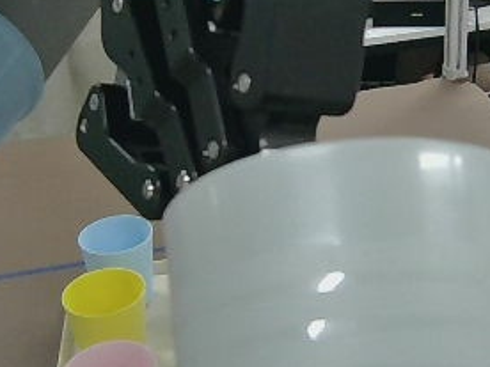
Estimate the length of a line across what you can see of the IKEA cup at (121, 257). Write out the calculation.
True size: about 6.8 cm
Edge pixels: (84, 257), (151, 257)
Apparent size = 151 - 84 = 67 px
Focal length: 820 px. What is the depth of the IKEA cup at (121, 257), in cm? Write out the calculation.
Distance = focal length * true size / apparent size = 820 * 6.8 / 67 = 83.2 cm
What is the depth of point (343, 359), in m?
0.143
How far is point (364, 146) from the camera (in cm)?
15.1
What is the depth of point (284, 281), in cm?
14.8
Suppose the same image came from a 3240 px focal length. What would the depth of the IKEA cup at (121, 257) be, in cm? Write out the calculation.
Distance = focal length * true size / apparent size = 3240 * 6.8 / 67 = 328.8 cm
